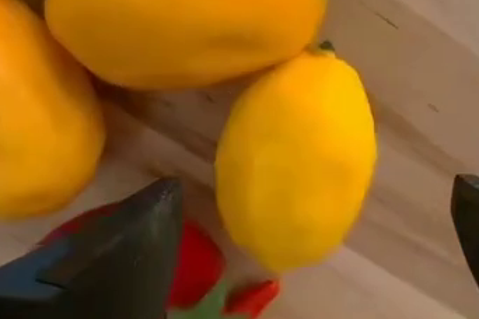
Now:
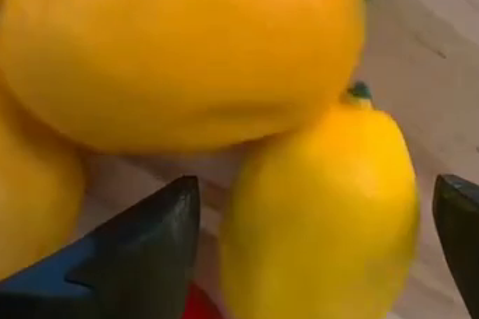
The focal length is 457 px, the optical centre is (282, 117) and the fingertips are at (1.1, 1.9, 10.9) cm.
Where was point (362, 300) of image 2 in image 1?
[333, 216]
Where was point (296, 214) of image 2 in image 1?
[276, 141]
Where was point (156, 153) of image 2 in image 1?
[168, 83]
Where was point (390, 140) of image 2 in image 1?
[349, 79]
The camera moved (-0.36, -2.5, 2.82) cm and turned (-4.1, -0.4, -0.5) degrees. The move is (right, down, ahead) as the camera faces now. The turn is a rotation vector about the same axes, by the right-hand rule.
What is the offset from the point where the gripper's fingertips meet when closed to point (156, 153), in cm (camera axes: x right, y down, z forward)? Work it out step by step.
Match in image 1: (168, 83)
Lens distortion: small
Corrected for the turn = (168, 83) rotated by (4.1, 0.4, 0.5) degrees = (171, 49)
Shift in y = 49 - 153 = -104 px
Pixels from centre = 49 - 117 = -68 px
Depth = (focal length * move down - pixels from centre * move ahead) / shift = (457 * (-2.5) - (-68) * 2.82) / (-104) = (-1142.5 - (-191.76)) / (-104) = -950.74 / (-104) = 9.1 cm
Right of the camera = (x - centre x) * depth / focal length = (156 - 282) * 9.1 / 457 = -2.5 cm
Down from the camera = (y - centre y) * depth / focal length = (153 - 117) * 9.1 / 457 = 0.7 cm
Offset = (right, down, depth) - fingertips = (-2.5, 0.7, 9.1) - (1.1, 1.9, 10.9) = (-3.6, -1.2, -1.8) cm
Would the fingertips close on that exact spot? maybe
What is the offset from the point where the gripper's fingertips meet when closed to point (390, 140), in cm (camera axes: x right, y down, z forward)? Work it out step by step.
Match in image 1: (349, 79)
Lens distortion: small
Corrected for the turn = (349, 79) rotated by (4.1, 0.4, 0.5) degrees = (353, 46)
Shift in y = 46 - 140 = -94 px
Pixels from centre = 46 - 117 = -71 px
Depth = (focal length * move down - pixels from centre * move ahead) / shift = (457 * (-2.5) - (-71) * 2.82) / (-94) = (-1142.5 - (-200.22)) / (-94) = -942.28 / (-94) = 10.0 cm
Right of the camera = (x - centre x) * depth / focal length = (390 - 282) * 10.0 / 457 = 2.4 cm
Down from the camera = (y - centre y) * depth / focal length = (140 - 117) * 10.0 / 457 = 0.5 cm
Offset = (right, down, depth) - fingertips = (2.4, 0.5, 10.0) - (1.1, 1.9, 10.9) = (1.3, -1.4, -0.9) cm
Would the fingertips close on that exact spot? maybe
